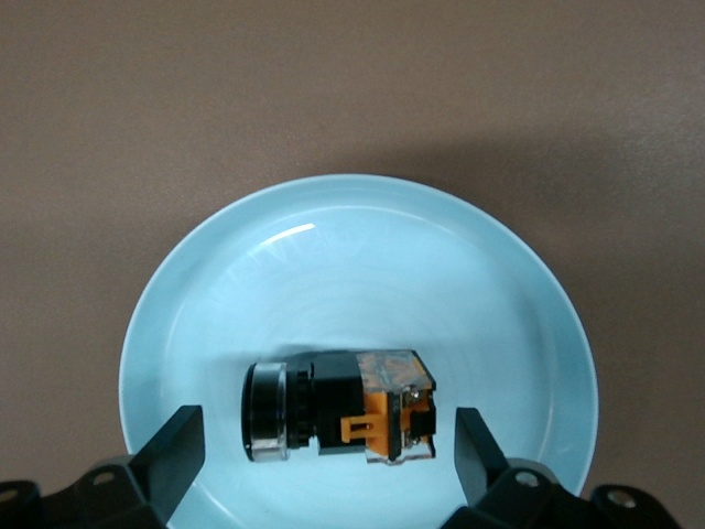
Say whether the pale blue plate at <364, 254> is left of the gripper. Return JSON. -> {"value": false}
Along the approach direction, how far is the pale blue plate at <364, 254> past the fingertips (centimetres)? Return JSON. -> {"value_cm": 0.7}
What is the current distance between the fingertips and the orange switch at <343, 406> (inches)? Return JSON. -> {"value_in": 1.0}
